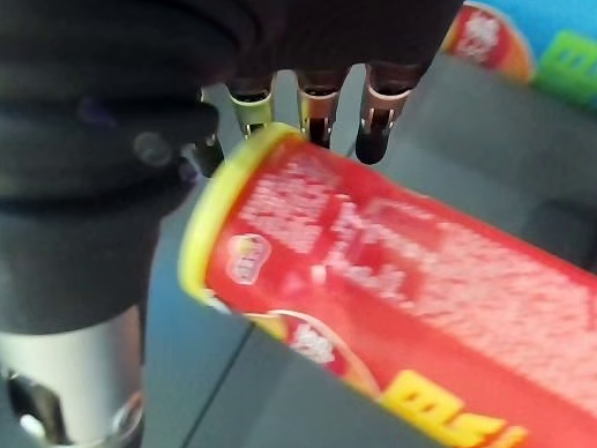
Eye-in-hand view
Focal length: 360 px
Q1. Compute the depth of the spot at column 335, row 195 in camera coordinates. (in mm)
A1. 109mm.

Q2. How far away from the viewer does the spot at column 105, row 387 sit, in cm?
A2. 6.5cm.

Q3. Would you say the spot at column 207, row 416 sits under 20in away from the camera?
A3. Yes.

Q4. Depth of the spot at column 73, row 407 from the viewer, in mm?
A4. 62mm.

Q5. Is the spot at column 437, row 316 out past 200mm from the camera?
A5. No.

